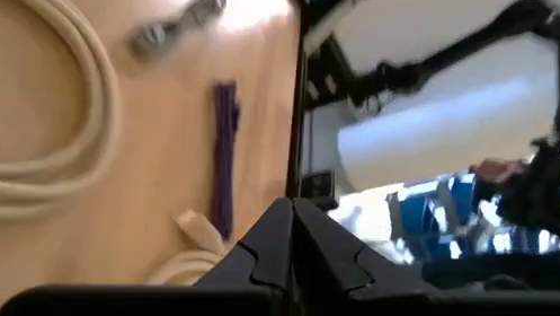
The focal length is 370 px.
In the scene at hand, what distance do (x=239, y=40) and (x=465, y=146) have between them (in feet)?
11.038

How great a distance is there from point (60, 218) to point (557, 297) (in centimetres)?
22.7

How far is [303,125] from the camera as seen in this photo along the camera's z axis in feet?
1.894

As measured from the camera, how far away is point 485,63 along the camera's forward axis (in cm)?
347.8

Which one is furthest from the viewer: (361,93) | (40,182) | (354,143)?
(354,143)

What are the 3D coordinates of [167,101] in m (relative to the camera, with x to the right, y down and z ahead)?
(-0.098, -0.049, 0.309)

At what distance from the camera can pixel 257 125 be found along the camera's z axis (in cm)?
45.0

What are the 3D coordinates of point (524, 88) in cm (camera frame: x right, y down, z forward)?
(209.2, -59.6, 324.5)

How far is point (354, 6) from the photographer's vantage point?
710 mm

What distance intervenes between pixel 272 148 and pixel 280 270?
16.11 inches

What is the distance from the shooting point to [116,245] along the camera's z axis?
9.14 inches

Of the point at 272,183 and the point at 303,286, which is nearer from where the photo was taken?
the point at 303,286

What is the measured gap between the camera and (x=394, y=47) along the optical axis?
12.320 feet

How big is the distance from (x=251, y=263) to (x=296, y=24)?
2.257ft

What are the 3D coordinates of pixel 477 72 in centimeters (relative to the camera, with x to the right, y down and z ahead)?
(182.1, -79.0, 347.9)

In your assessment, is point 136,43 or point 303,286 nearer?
point 303,286

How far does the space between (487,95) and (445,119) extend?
0.393m

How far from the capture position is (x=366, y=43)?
3.792 metres

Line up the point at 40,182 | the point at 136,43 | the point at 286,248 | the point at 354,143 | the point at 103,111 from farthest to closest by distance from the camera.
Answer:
the point at 354,143
the point at 136,43
the point at 103,111
the point at 40,182
the point at 286,248

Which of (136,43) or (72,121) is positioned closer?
(72,121)

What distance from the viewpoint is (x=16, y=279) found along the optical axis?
0.175m

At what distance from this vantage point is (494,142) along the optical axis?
3.262 metres

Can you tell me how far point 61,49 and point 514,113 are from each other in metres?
3.700
